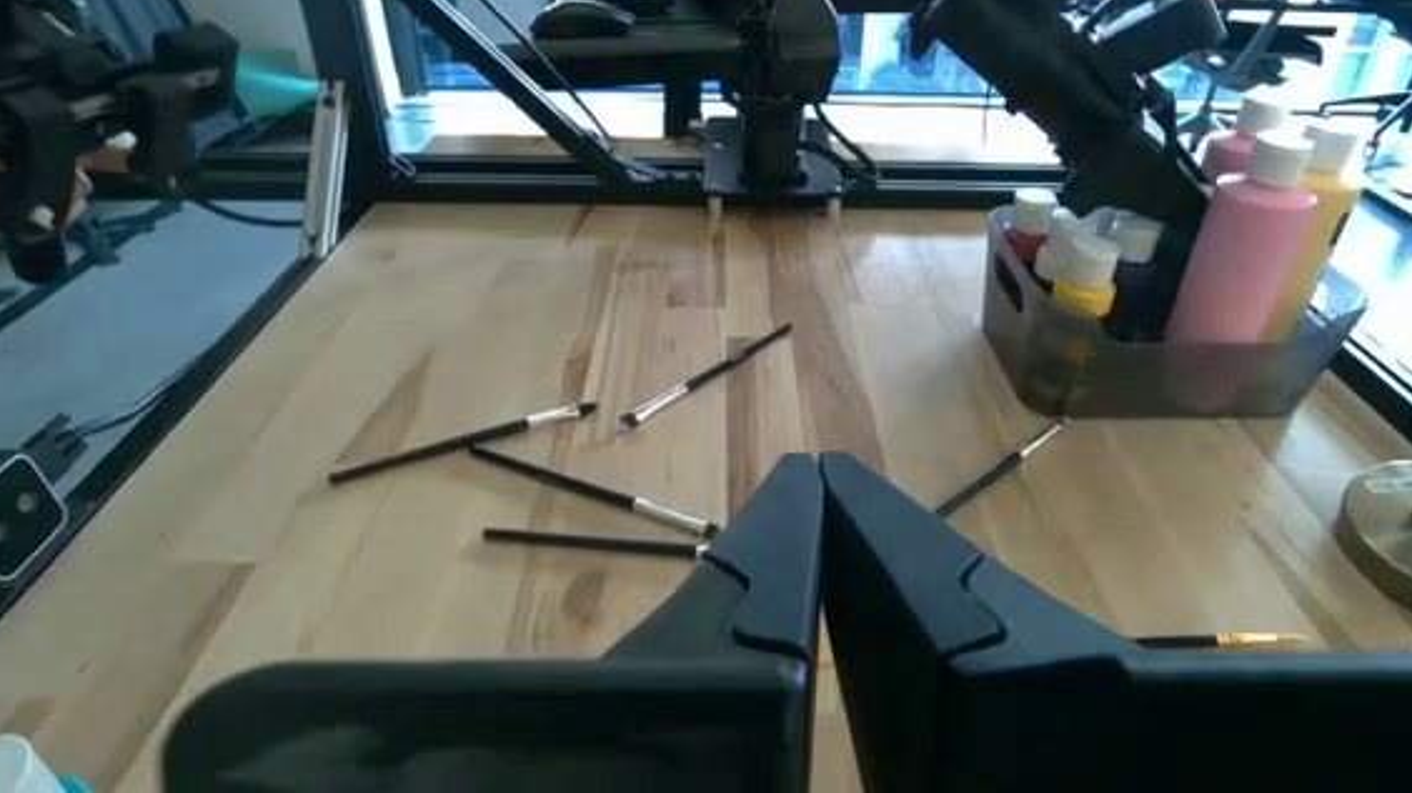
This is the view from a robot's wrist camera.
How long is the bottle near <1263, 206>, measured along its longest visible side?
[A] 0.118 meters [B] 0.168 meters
A
